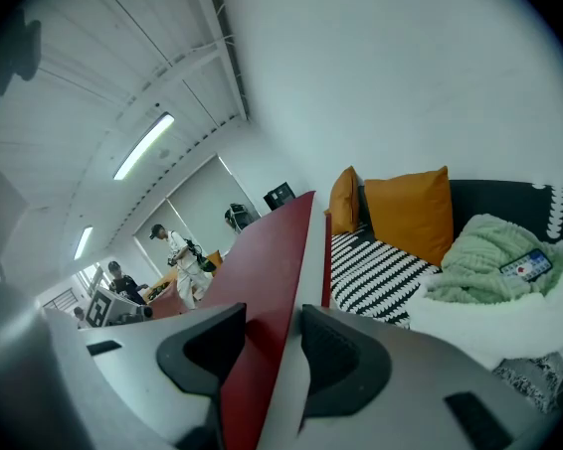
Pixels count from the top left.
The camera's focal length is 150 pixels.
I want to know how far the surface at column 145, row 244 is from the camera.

roughly 3284 mm

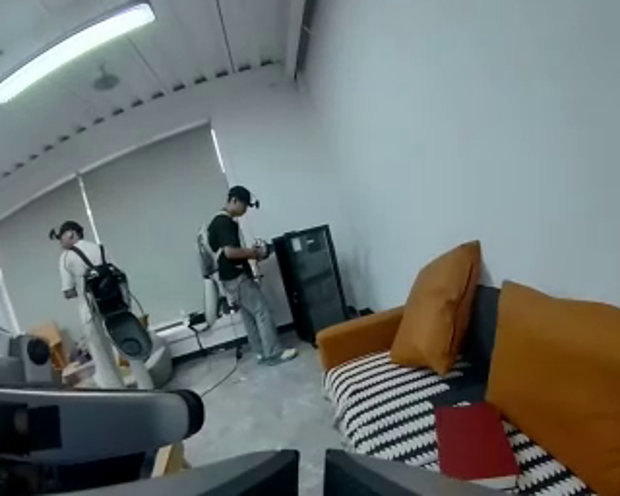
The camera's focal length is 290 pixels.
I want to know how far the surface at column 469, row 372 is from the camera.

roughly 923 mm

